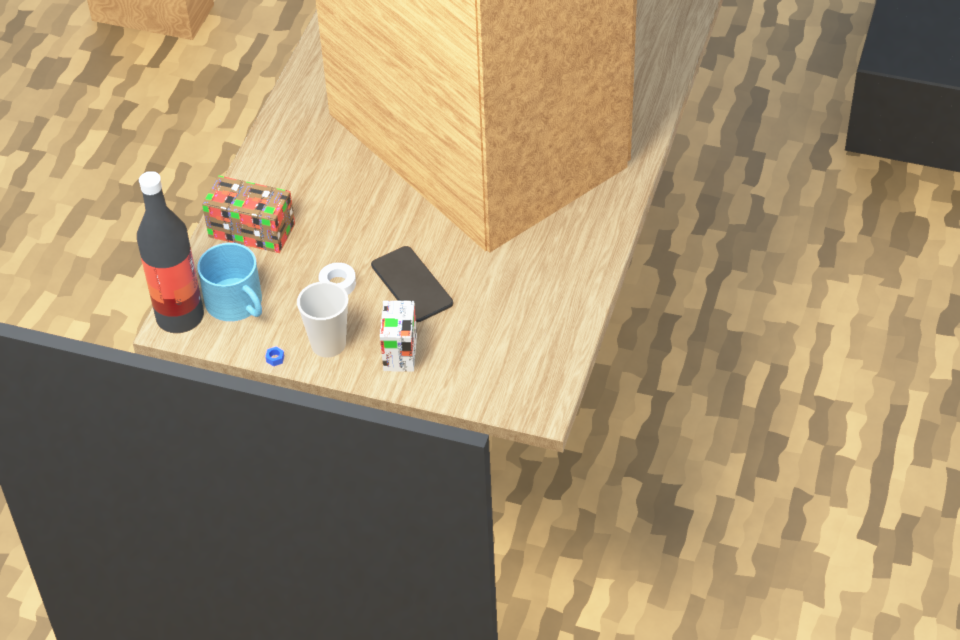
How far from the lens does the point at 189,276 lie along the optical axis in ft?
9.88

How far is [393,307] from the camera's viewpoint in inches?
117.98

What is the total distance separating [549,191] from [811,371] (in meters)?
0.90

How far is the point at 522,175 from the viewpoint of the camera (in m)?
3.11

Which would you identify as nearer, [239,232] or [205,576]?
[205,576]

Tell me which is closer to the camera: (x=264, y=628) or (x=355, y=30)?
(x=264, y=628)

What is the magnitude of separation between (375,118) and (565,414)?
632 millimetres

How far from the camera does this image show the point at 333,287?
3008mm

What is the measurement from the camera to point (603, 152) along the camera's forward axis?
3217 millimetres

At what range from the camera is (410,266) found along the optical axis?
3.15 m

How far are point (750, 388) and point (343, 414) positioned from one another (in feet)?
5.24

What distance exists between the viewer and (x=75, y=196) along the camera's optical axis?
13.821ft

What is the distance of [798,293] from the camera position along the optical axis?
3973mm

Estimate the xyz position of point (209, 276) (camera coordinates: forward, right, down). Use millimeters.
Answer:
(3118, -424, -68)

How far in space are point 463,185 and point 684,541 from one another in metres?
0.87

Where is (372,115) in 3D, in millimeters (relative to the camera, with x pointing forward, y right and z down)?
(3258, -176, -335)

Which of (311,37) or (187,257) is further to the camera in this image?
(311,37)

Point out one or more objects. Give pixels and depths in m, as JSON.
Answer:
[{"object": "box", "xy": [249, 214], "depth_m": 3.139}, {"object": "mug", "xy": [230, 282], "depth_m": 3.145}]
